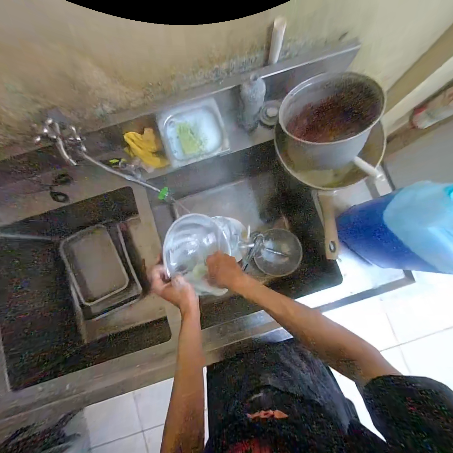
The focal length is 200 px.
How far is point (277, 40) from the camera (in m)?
0.490
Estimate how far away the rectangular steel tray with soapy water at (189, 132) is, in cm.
56.3
